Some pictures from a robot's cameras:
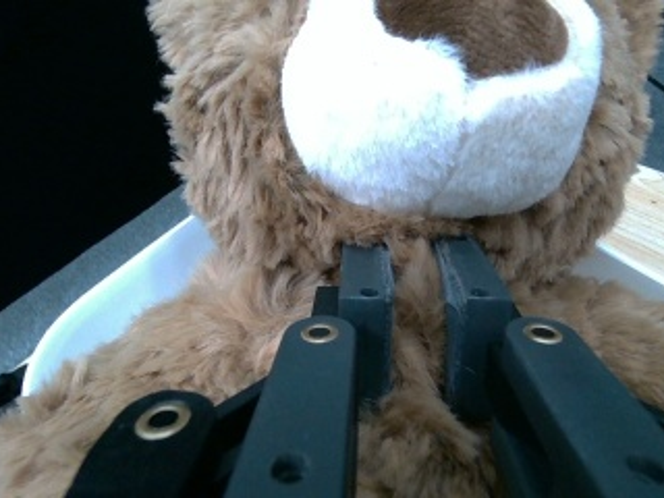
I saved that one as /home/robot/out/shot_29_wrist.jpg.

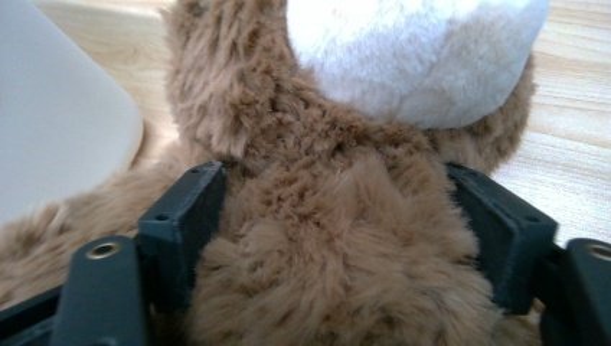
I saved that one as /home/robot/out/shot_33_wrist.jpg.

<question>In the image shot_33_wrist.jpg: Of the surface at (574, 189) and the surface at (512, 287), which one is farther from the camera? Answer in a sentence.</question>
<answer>The surface at (574, 189) sits farther back.</answer>
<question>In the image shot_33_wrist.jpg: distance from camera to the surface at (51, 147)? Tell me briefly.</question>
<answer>13.7 cm.</answer>
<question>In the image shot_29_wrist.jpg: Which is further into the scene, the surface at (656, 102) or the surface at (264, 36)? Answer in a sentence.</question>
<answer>I'd go with the surface at (656, 102).</answer>
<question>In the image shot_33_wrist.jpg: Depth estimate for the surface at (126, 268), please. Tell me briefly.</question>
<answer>Looks like 6.0 cm.</answer>
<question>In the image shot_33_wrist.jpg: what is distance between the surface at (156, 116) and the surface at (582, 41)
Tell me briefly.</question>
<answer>About 25.6 cm, straight-line.</answer>
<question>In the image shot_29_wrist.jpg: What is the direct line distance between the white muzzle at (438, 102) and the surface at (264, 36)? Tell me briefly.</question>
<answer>Roughly 4.0 cm.</answer>
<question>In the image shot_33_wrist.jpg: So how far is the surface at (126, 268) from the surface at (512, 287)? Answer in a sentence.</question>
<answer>My estimate is 8.2 cm.</answer>
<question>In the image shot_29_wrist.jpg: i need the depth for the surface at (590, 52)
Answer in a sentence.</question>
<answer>It's 8.5 cm away.</answer>
